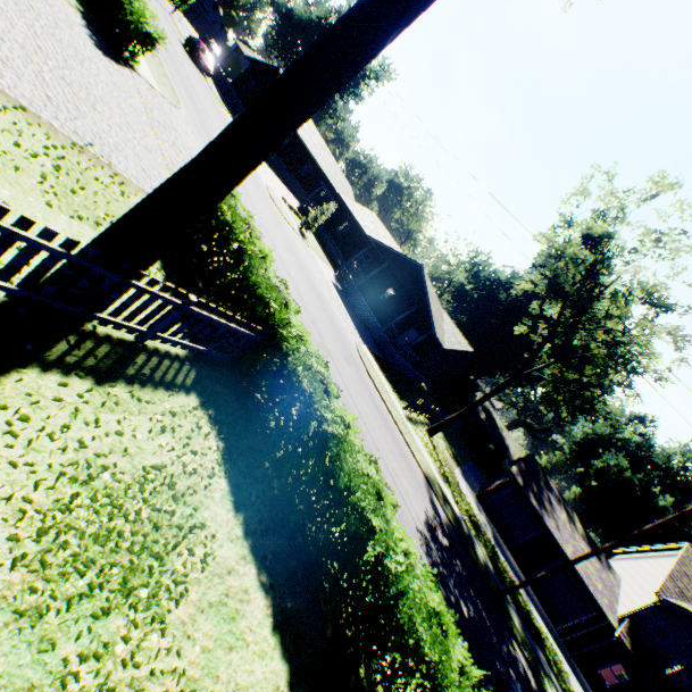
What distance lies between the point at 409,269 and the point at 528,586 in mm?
25294

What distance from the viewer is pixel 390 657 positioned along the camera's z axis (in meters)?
6.46

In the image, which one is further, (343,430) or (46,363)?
(343,430)

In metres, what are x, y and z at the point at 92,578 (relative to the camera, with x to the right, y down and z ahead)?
(-2.54, 2.33, 3.63)

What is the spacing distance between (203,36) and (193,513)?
84.9 metres

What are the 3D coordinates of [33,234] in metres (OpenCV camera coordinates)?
(-4.82, -1.72, 5.51)

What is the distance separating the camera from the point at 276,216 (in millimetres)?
24709

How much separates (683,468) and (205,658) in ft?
244

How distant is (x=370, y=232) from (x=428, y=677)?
3799cm

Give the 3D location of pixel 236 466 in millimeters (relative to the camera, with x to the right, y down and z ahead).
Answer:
(-1965, 2164, 6541)

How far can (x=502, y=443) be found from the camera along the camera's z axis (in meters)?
57.5

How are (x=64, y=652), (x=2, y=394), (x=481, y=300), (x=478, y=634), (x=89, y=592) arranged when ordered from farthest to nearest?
(x=481, y=300) > (x=478, y=634) > (x=2, y=394) > (x=89, y=592) > (x=64, y=652)

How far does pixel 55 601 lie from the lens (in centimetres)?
321

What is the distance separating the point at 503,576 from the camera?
20.8m

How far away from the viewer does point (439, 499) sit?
17920mm

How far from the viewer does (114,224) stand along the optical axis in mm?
5098

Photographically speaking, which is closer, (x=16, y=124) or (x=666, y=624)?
(x=16, y=124)

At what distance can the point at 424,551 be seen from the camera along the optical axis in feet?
40.2

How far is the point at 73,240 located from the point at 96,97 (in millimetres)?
9482

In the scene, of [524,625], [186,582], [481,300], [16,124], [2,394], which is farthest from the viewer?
[481,300]

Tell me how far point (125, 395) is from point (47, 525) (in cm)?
202

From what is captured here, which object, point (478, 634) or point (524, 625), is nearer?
point (478, 634)

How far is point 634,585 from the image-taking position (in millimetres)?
26895
